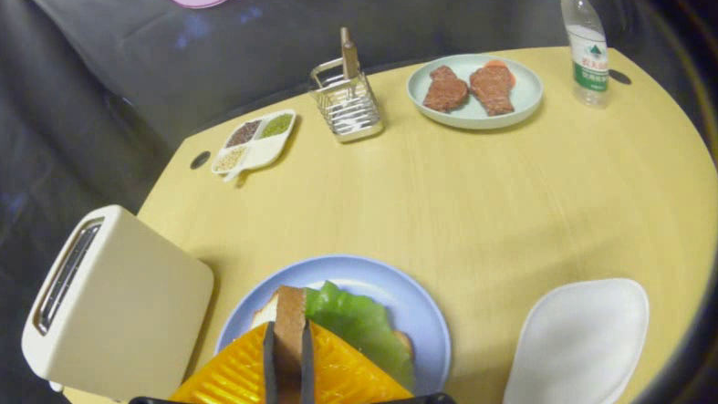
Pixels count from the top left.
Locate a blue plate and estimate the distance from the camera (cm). (x=421, y=309), 22.6 centimetres
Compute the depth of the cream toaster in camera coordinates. ~18.7 centimetres
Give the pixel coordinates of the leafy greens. (x=360, y=321)
